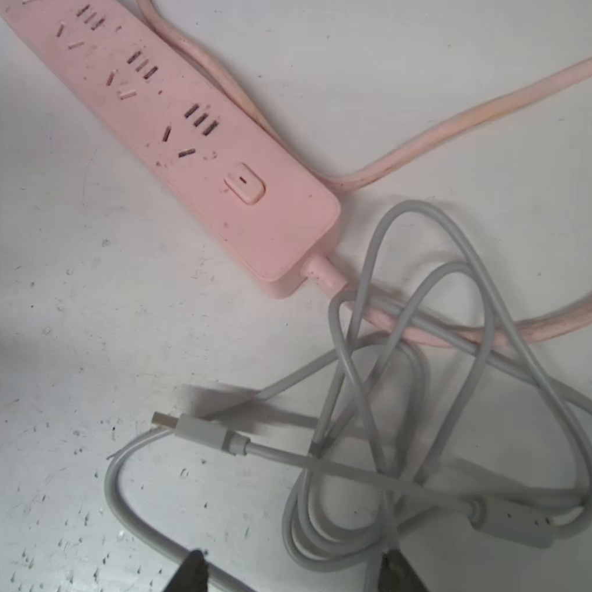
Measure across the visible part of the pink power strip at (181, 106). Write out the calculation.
Actual span ≈ 4.4 cm
Edge pixels: (134, 152), (208, 81)
Span in pixels = √((208 - 134)² + (152 - 81)²) = 103 px
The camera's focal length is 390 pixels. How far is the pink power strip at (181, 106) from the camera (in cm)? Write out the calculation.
Distance from the camera = focal length × actual span / span in pixels = 390 × 4.4 / 103 = 16.7 cm
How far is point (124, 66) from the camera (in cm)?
18.1
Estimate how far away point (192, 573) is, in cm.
8.6
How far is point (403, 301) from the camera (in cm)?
17.2
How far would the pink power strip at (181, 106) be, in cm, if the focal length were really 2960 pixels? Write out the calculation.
Distance from the camera = focal length × actual span / span in pixels = 2960 × 4.4 / 103 = 126.4 cm
